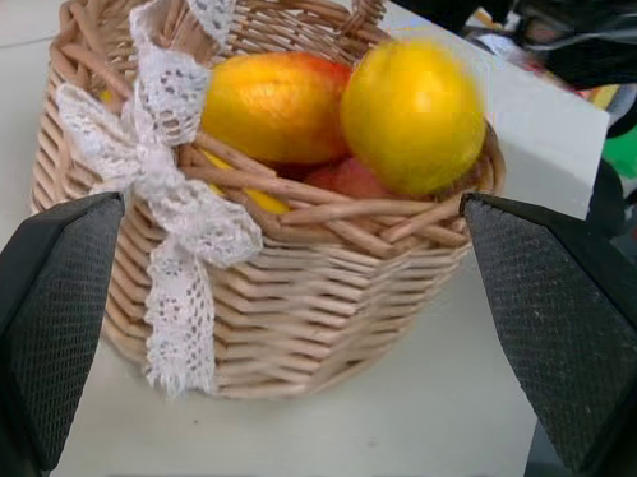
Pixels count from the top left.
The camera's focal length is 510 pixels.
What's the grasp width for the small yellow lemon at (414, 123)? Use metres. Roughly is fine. 0.05 m
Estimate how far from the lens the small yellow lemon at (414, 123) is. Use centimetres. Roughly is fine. 16 cm
